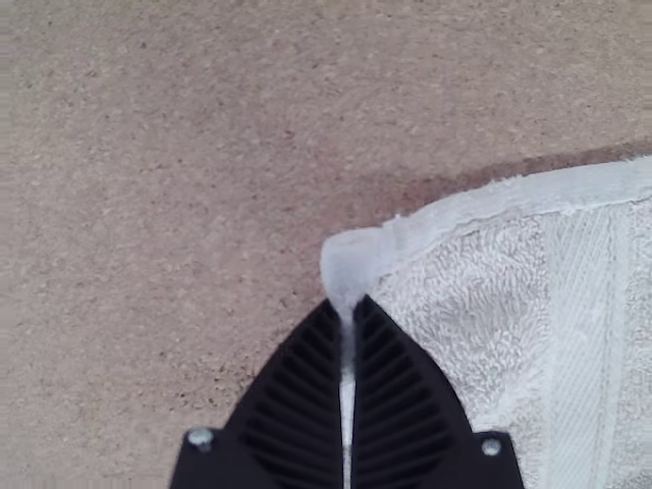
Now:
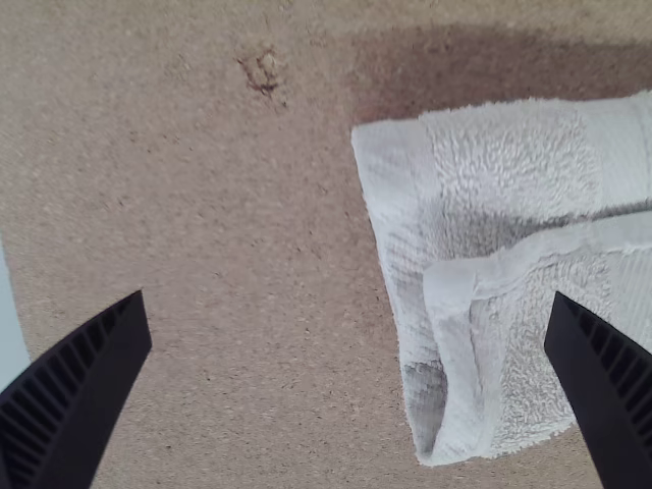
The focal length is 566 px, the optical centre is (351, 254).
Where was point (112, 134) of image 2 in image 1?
out of view
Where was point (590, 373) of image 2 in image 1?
on the gripper
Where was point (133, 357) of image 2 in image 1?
on the gripper
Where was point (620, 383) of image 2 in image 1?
on the gripper
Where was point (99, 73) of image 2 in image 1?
out of view
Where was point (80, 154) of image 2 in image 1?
out of view
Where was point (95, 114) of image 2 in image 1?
out of view
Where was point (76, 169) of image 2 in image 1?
out of view
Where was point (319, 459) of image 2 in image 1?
out of view
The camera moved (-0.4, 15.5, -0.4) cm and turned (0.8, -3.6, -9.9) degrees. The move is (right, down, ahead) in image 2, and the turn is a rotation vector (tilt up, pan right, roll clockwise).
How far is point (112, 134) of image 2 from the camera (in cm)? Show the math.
Match in image 1: out of view, so can't triangulate
Estimated depth ≈ 17.0 cm
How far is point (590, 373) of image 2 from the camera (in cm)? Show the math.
Match in image 1: it moves with the camera, so can't triangulate
Estimated depth ≈ 10.3 cm
